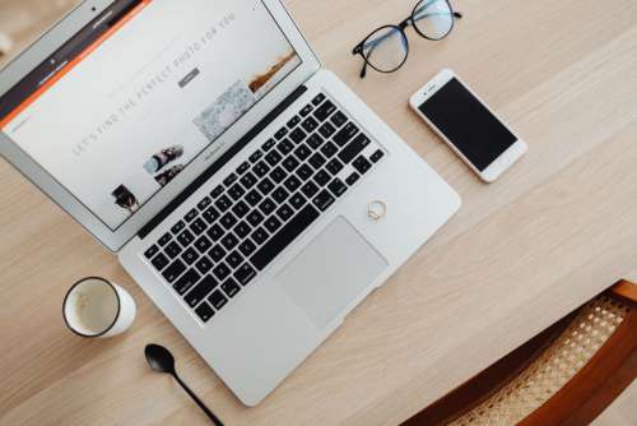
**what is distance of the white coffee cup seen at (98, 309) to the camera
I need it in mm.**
813 mm

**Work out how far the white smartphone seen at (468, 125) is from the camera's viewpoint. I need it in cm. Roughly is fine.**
84 cm

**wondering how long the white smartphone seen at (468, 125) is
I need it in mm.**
136 mm

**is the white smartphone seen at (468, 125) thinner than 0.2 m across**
yes

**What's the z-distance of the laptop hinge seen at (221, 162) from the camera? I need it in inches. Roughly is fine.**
33 in

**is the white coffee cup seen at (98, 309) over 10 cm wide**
no

